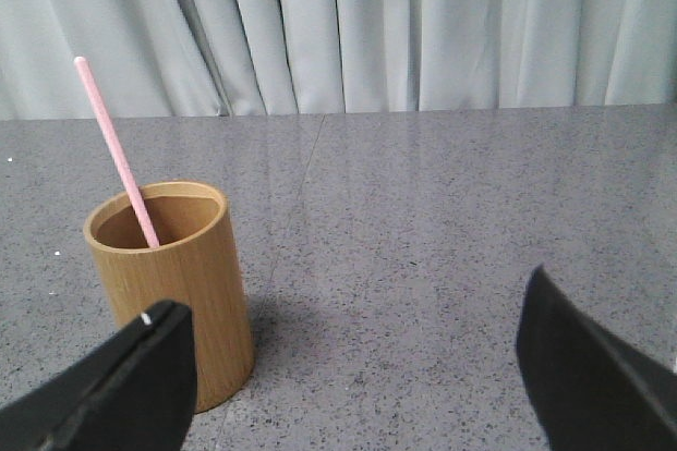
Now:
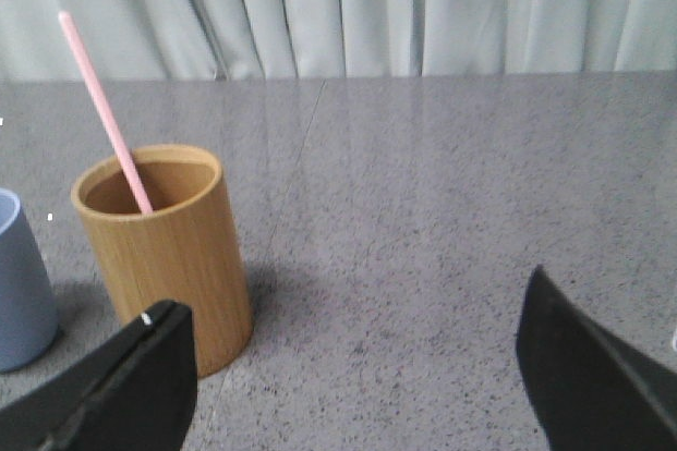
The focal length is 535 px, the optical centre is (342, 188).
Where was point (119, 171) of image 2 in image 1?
[128, 206]
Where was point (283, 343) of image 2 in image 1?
[285, 375]
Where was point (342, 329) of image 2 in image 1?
[342, 360]
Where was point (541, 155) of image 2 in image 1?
[534, 187]
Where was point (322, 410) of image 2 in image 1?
[322, 441]
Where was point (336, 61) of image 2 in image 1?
[335, 98]
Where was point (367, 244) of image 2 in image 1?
[366, 276]
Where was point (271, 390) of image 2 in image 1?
[273, 422]
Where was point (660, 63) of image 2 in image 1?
[649, 97]
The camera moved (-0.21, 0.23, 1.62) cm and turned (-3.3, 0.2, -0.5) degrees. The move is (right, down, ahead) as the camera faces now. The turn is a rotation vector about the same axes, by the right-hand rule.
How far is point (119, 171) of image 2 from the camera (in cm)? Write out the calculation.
Match in image 1: (128, 206)
Lens distortion: small
Without the rotation = (128, 206) rotated by (3.3, -0.2, 0.5) degrees = (126, 173)
Parallax in x = 126 - 119 = 7 px, too small to triangulate
Depth ≈ 33.0 cm
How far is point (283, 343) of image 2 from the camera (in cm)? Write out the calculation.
Match in image 1: (285, 375)
Lens distortion: small
Without the rotation = (285, 375) rotated by (3.3, -0.2, 0.5) degrees = (283, 341)
Parallax in y = 341 - 343 = -2 px, too small to triangulate
Depth ≈ 36.6 cm
